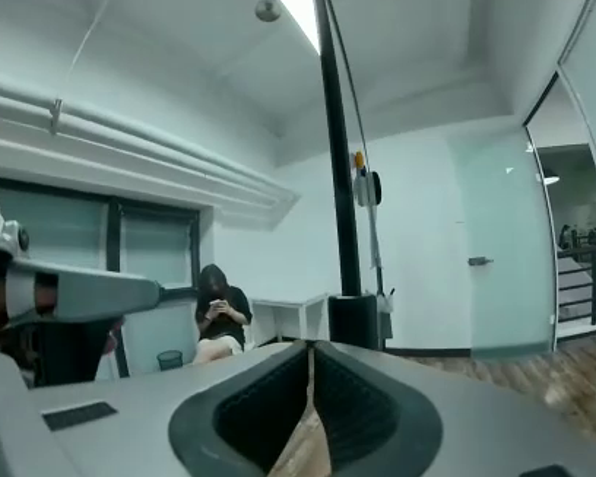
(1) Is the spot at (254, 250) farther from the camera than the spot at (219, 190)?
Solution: yes
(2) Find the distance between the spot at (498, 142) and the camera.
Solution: roughly 1.65 m
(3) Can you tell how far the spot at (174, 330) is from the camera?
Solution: roughly 2.08 m
